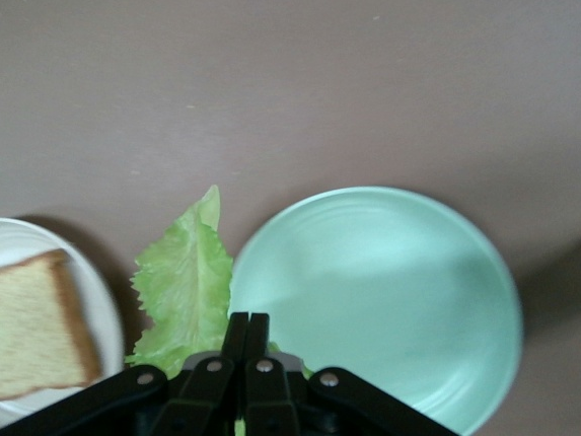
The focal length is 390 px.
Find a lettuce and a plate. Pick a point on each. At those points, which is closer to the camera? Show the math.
Lettuce: pixel (180, 281), depth ≈ 16.9 cm
Plate: pixel (377, 283), depth ≈ 28.2 cm
Comparison: 16.9 < 28.2
Closer: lettuce
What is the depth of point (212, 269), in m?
0.168
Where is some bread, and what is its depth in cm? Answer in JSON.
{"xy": [21, 340], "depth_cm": 31.7}
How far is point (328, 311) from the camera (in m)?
0.289
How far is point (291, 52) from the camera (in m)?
0.281
